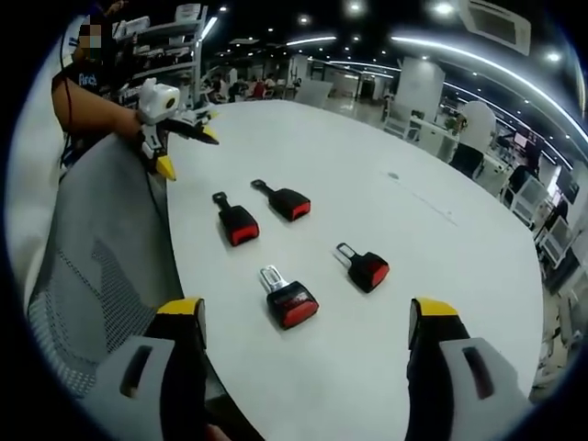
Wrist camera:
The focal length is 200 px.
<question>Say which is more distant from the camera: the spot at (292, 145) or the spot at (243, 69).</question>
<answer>the spot at (243, 69)</answer>
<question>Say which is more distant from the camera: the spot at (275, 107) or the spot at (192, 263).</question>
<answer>the spot at (275, 107)</answer>
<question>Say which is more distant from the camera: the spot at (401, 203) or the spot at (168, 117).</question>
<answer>the spot at (401, 203)</answer>
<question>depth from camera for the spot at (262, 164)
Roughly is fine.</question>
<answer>54 cm</answer>
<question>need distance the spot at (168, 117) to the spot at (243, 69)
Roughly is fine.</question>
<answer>612 cm</answer>
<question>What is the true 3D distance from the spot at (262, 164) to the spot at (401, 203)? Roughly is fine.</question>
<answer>41 cm</answer>
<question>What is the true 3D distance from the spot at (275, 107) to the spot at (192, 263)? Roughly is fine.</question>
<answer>141 cm</answer>
